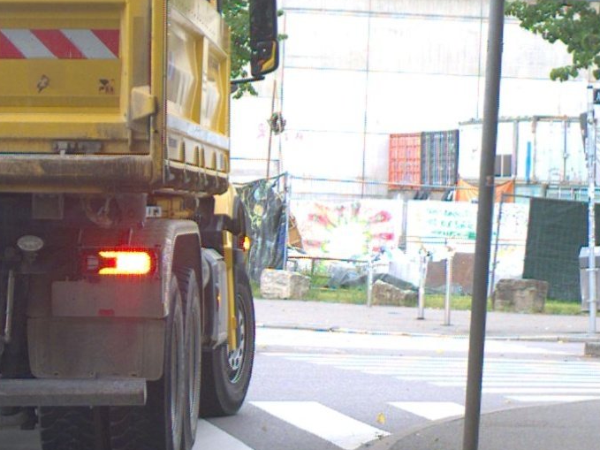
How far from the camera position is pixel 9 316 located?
14.3 meters

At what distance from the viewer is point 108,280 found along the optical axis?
47.7ft

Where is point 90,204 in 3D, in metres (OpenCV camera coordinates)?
(-1.00, -0.10, 14.44)

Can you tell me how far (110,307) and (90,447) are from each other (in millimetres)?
720

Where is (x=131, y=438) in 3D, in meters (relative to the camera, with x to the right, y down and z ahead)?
(-0.84, 1.06, 15.07)

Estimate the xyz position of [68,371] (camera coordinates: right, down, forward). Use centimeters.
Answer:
(-112, 70, 1456)

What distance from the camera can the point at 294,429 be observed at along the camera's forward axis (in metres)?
19.2

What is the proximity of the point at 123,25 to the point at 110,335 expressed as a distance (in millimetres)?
1586

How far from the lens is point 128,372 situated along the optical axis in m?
14.5

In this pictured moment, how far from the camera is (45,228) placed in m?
14.4

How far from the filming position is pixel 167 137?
13.8 m

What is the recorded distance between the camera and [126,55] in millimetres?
13855

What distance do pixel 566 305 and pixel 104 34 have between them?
3194cm

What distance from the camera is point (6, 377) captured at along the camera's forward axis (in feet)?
49.4

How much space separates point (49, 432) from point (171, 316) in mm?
1080

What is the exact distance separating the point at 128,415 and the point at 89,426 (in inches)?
13.6

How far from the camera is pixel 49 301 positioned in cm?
1464
